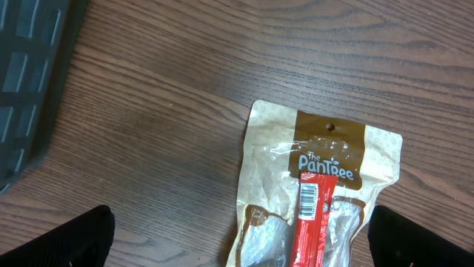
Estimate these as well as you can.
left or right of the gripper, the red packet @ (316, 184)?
right

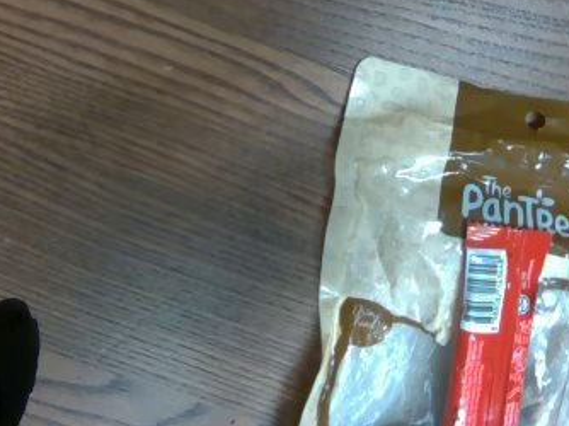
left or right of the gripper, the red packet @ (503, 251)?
right

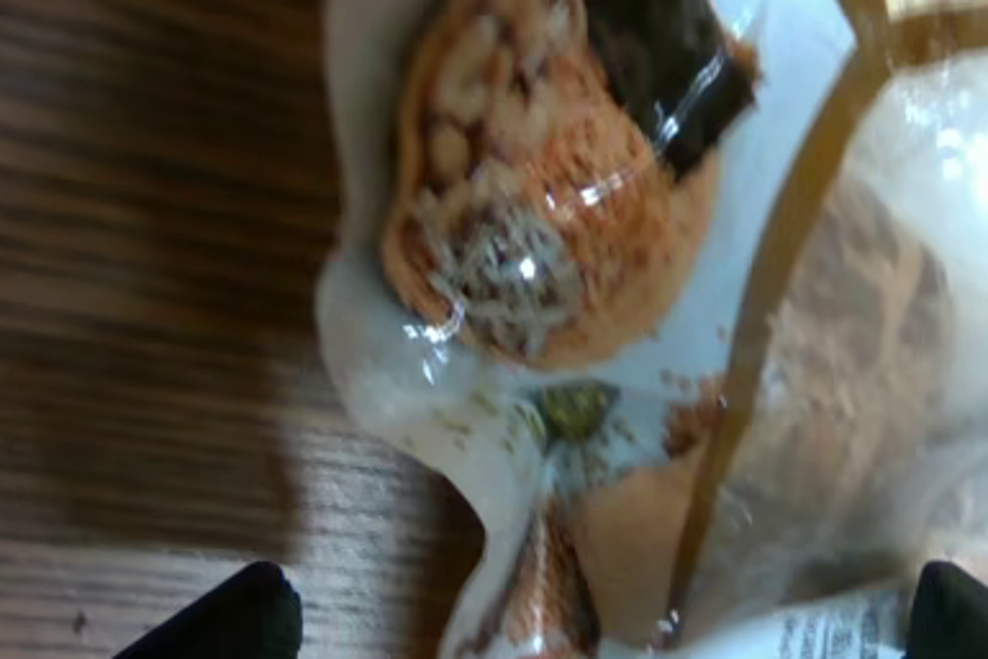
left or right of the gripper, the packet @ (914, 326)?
right

